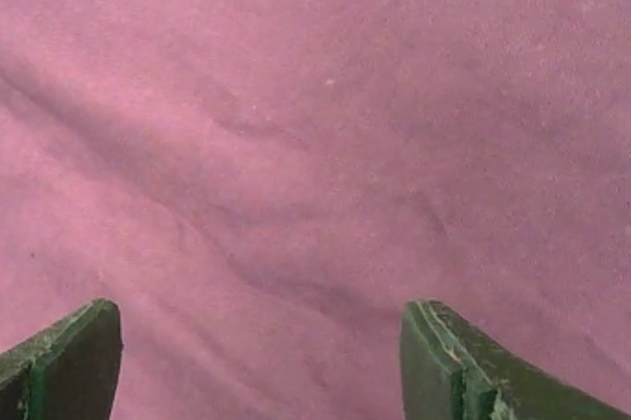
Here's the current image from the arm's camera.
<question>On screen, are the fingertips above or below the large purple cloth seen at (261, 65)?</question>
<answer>below</answer>
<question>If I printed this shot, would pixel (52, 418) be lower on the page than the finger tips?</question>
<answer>yes</answer>
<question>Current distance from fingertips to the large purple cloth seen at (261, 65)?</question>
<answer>10.5 cm</answer>
